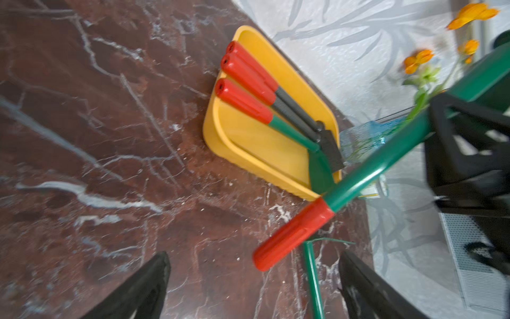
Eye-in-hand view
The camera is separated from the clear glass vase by 0.612 m.
